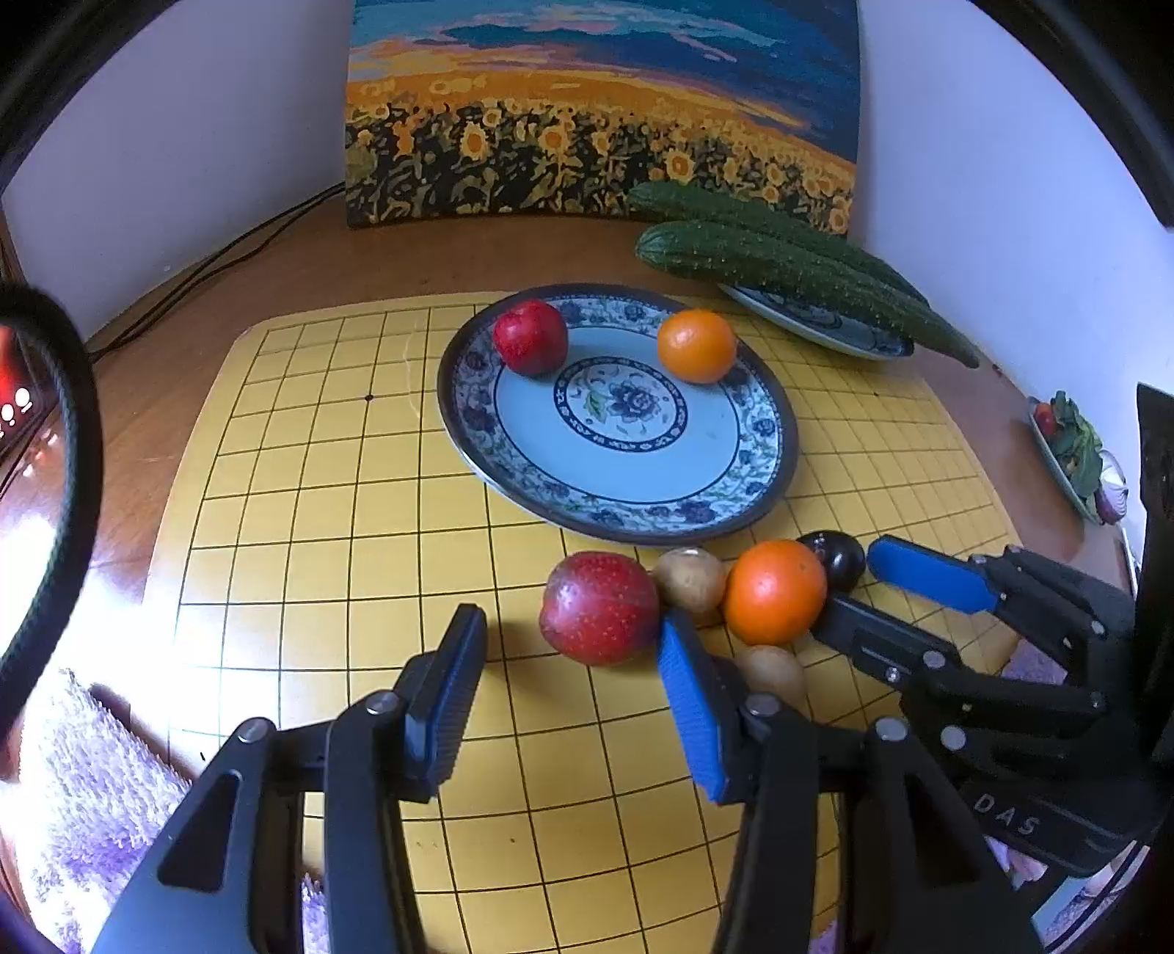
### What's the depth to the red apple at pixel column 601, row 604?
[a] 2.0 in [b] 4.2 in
[b] 4.2 in

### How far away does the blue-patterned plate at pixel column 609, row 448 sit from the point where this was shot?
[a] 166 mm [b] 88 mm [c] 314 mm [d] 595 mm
[a] 166 mm

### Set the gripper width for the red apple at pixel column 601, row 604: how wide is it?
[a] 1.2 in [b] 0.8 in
[a] 1.2 in

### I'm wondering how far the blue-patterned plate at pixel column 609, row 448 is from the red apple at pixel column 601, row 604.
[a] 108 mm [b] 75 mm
[b] 75 mm

